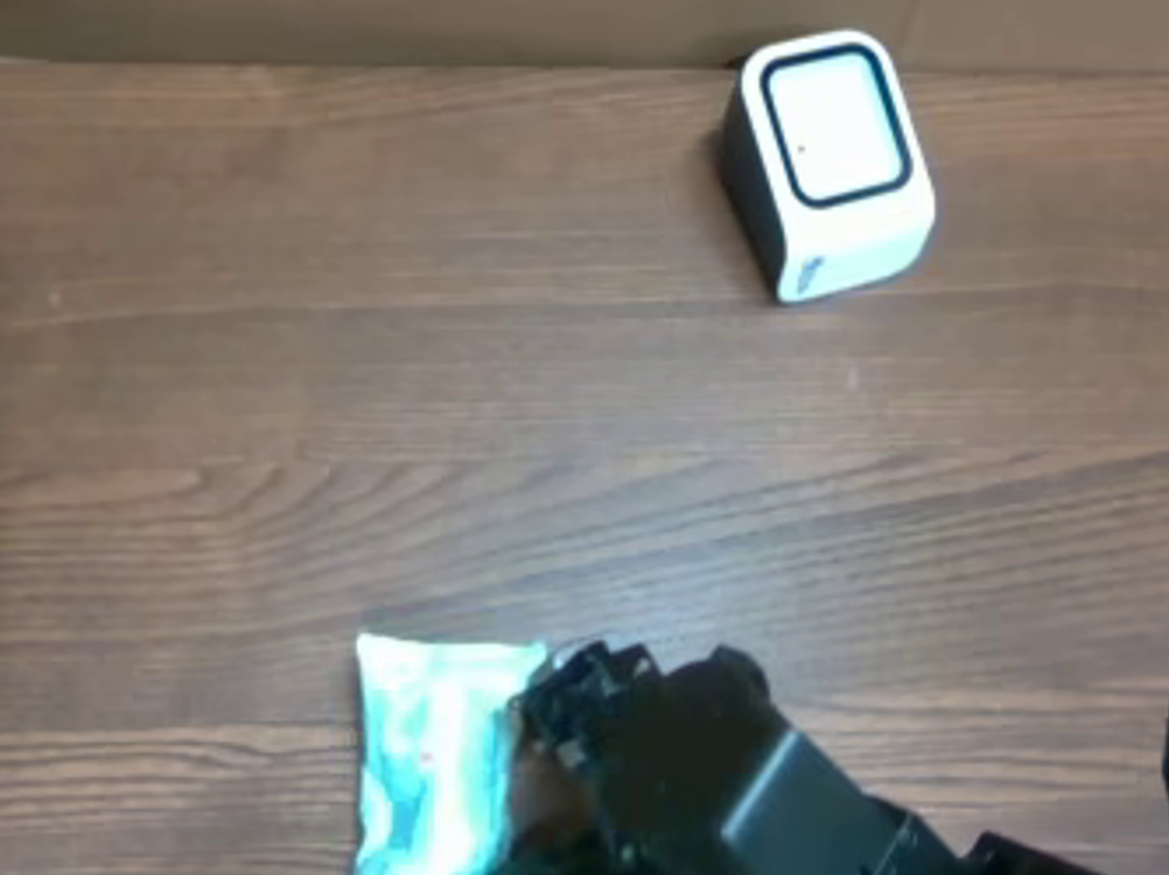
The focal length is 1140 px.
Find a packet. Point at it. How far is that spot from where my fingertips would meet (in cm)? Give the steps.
Where the fingertips would meet: pixel (550, 689), depth ≈ 9.5 cm
Packet: pixel (439, 687), depth ≈ 51.9 cm
Ahead = object depth − fingertip depth = 51.9 − 9.5 = 42.4 cm
Right of the fingertips ≈ -5.5 cm
Down from the fingertips ≈ 14.9 cm
Straight-line distance = √(ahead² + right² + down²) = √(42.4² + (-5.5)² + 14.9²) = 45.3 cm
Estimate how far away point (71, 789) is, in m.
0.497
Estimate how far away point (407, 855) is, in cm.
47.6
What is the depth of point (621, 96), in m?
0.700
